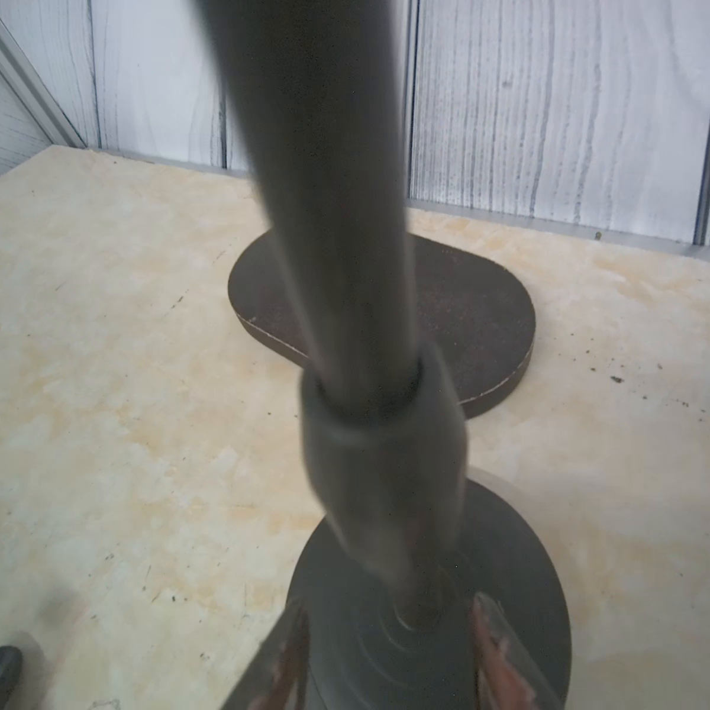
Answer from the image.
Query: How far forward until the jaws are level with the base disc at (x=380, y=664) in m? Tell me briefly.
Result: About 0.021 m.
Query: Self-check: in my camera frame, up or down to aim at the base disc at (x=380, y=664)? Tell me briefly.
Result: Down, toward the base disc at (x=380, y=664).
